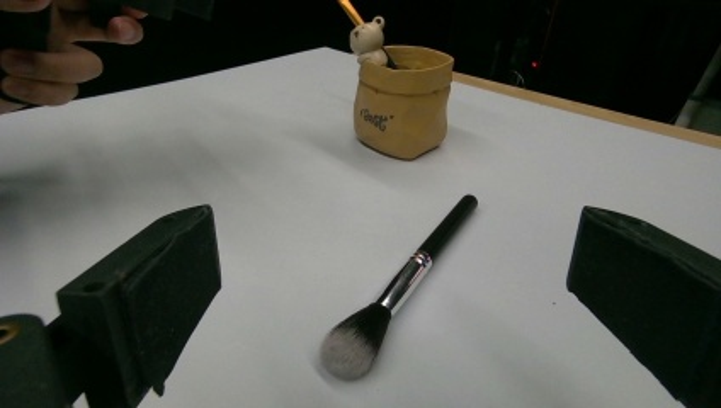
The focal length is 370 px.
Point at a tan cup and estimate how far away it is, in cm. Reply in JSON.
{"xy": [402, 96], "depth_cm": 28.7}
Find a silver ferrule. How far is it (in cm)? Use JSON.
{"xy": [407, 279], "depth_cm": 19.2}
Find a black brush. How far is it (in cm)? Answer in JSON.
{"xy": [354, 339], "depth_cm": 15.8}
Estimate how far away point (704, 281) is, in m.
0.061
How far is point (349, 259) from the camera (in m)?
0.221
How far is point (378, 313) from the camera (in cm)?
17.1
